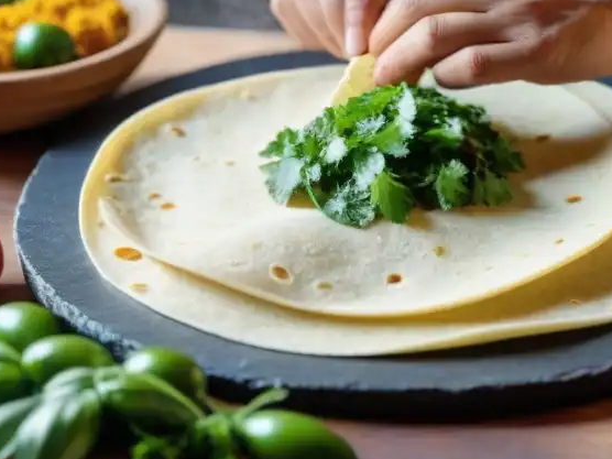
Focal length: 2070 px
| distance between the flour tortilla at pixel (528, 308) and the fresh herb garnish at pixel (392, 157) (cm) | 11.5 |
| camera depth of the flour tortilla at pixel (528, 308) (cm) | 93.2 |
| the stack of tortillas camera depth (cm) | 95.3 |
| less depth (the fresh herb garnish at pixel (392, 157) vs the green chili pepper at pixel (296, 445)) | green chili pepper |
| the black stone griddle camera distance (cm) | 89.1 |
